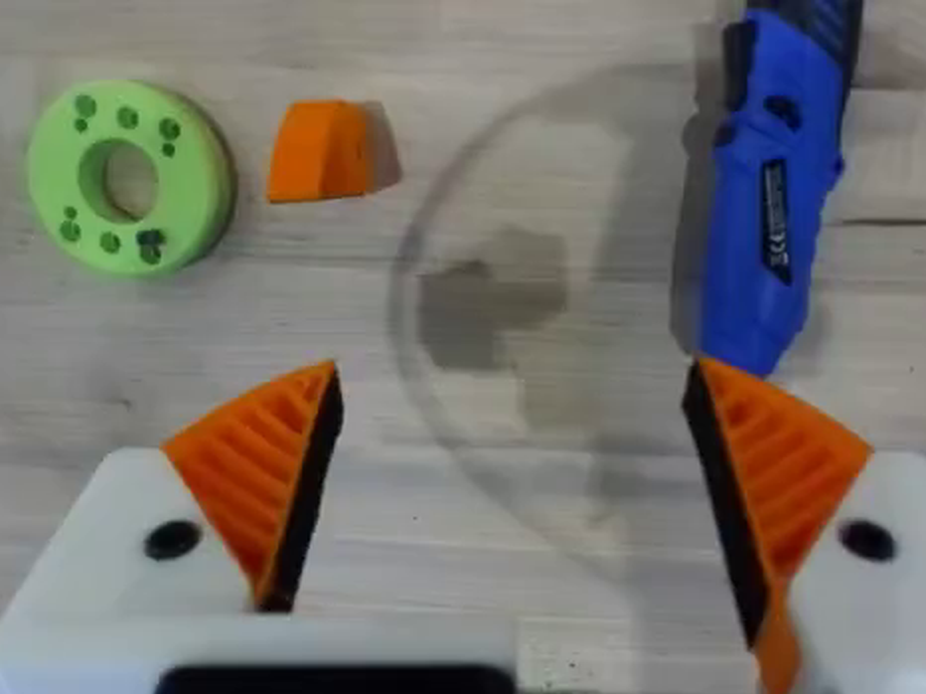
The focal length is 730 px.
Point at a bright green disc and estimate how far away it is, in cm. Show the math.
Pixel: (116, 112)
Opposite edges: (28, 178), (231, 178)
Size in pixels = 231 - 28 = 203 px
True size ≈ 9.1 cm
Depth = focal length · true size / size in pixels = 730 · 9.1 / 203 = 32.7 cm
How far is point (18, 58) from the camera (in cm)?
33.9
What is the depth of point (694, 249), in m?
0.34
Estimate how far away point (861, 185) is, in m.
0.33
